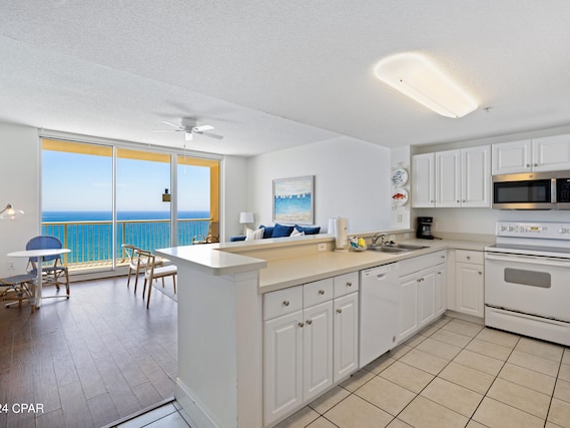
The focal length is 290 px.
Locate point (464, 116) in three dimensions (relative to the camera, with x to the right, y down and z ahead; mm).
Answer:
(1727, -935, 2736)

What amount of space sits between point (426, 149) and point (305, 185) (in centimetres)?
253

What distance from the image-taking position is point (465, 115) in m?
2.69

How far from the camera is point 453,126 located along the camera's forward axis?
3.08 metres

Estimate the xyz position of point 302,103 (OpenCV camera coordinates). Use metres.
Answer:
(0.15, -0.95, 2.49)

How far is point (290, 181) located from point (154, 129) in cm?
279

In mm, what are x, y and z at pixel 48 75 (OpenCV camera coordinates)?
(-2315, -1356, 2899)

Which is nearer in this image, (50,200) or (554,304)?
(554,304)

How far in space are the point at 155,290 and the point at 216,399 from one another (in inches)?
139

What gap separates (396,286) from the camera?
2502 mm

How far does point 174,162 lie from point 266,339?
5642mm

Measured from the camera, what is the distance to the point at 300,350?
5.66ft

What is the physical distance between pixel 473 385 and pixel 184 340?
6.86 ft

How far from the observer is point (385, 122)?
298 cm

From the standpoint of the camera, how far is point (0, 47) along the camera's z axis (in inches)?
94.8

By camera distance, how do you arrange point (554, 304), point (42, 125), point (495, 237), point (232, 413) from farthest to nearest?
point (42, 125)
point (495, 237)
point (554, 304)
point (232, 413)

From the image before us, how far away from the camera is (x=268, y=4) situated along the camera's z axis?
1.30 meters

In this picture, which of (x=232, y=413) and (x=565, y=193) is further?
(x=565, y=193)

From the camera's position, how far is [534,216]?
3.21m

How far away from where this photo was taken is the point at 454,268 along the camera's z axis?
3.31 m

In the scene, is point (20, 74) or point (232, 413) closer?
point (232, 413)

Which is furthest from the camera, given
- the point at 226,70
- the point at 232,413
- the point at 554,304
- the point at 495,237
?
the point at 495,237

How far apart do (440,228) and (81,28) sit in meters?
4.18
